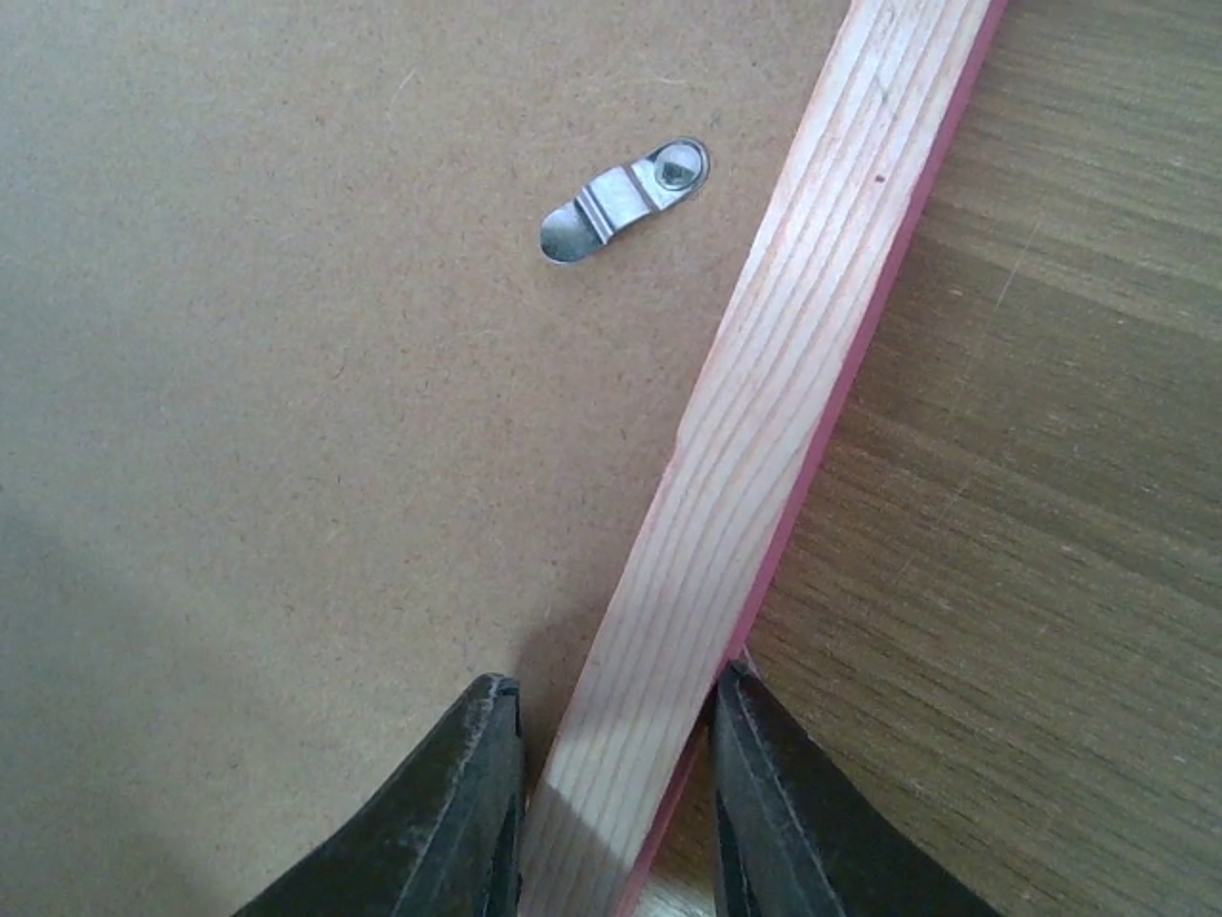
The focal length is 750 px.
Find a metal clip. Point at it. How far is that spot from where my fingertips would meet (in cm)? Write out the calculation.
Where the fingertips would meet: pixel (617, 718), depth ≈ 9.6 cm
Metal clip: pixel (625, 199), depth ≈ 10.8 cm
Ahead = object depth - fingertip depth = 10.8 - 9.6 = 1.2 cm
Right of the fingertips ≈ 0.1 cm
Down from the fingertips ≈ -7.1 cm
Straight-line distance = sqrt(ahead^2 + right^2 + down^2) = sqrt(1.2^2 + 0.1^2 + (-7.1)^2) = 7.2 cm
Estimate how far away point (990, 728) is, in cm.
9.0
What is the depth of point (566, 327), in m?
0.112
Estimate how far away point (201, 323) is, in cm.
13.5
